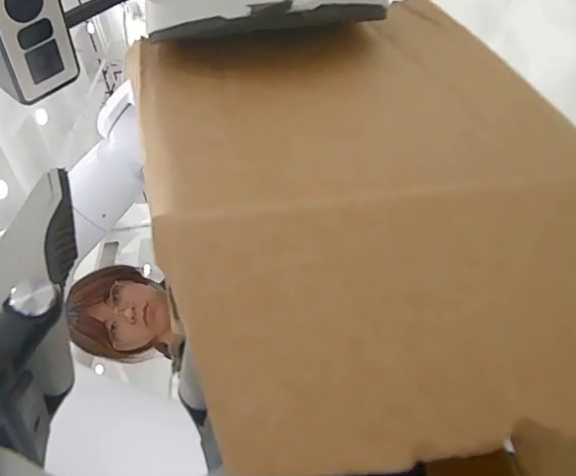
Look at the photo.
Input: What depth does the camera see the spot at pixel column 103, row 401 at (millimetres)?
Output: 422 mm.
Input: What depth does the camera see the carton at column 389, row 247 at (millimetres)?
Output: 73 mm.
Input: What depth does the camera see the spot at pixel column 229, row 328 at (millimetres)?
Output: 68 mm.
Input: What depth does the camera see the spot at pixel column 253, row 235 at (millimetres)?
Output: 69 mm.
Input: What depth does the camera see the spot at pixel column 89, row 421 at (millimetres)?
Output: 399 mm.
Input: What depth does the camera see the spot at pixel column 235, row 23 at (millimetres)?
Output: 94 mm.
